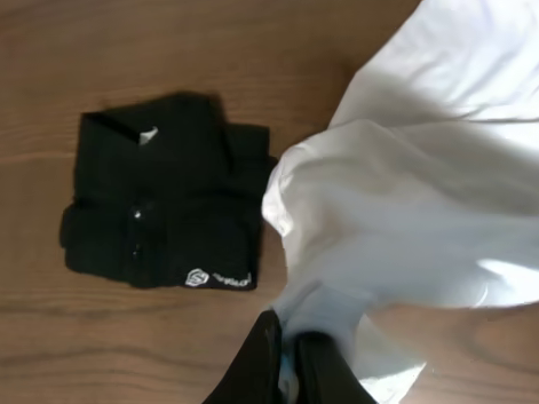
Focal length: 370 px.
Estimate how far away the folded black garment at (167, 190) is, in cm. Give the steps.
True span ≈ 21.9 cm
Opposite edges: (153, 287), (183, 91)
Apparent span = √((183 - 153)² + (287 - 91)²) = 198 px
Distance from the camera = focal length × true span / apparent span = 370 × 21.9 / 198 = 40.9 cm
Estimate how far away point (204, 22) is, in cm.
45.8
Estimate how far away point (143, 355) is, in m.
0.42
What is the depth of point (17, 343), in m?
0.45
